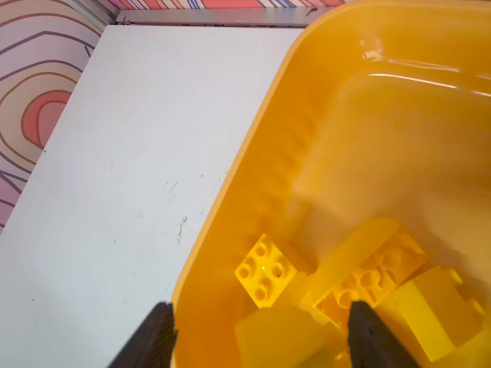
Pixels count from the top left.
Query: How wide is the yellow lego at 444,319 where the fingers would close on it?
Result: 3.1 cm
Query: Okay, the yellow lego at 444,319 versus the yellow-orange plastic tub: which one's closer to the camera?
[1] the yellow lego
[2] the yellow-orange plastic tub
Result: 1
